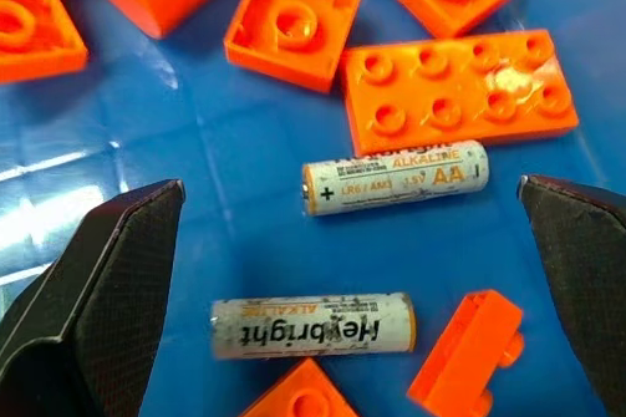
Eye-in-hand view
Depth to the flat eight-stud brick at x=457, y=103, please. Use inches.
approx. 5 inches
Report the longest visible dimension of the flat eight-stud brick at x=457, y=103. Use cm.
approx. 6 centimeters
